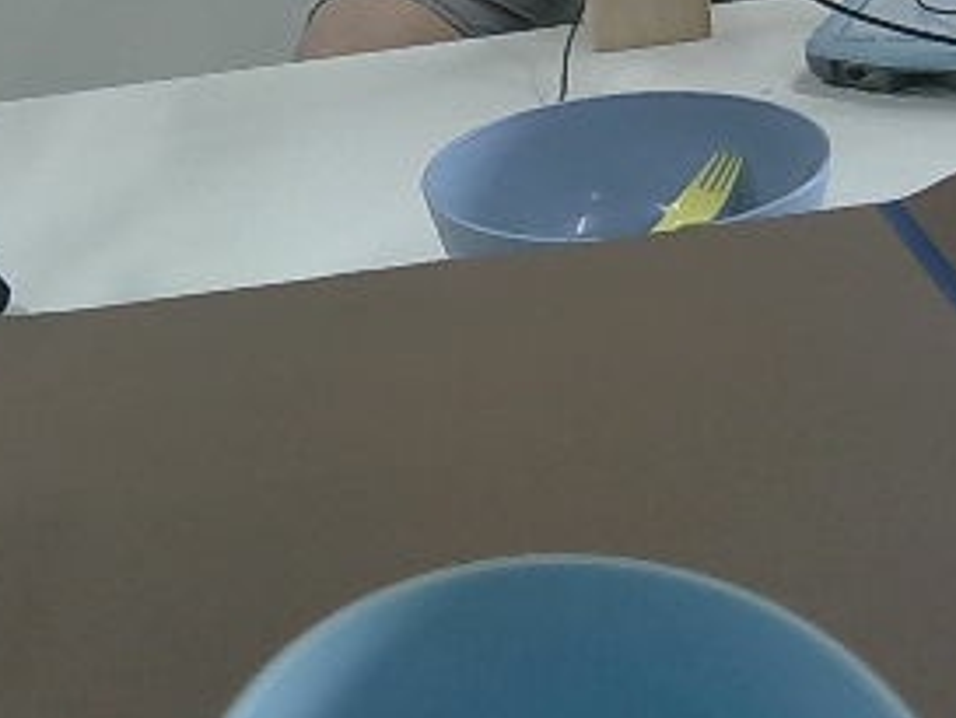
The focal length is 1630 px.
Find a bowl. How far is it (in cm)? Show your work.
Location: (586, 169)
Opposite edges: (426, 192), (825, 138)
Size in pixels = √((825 − 426)² + (192 − 138)²) = 403 px
Physical size ≈ 19.5 cm
Distance from the camera = focal length × physical size / size in pixels = 1630 × 19.5 / 403 = 78.9 cm
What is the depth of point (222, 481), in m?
0.543
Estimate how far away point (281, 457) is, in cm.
55.3
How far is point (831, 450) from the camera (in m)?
0.514
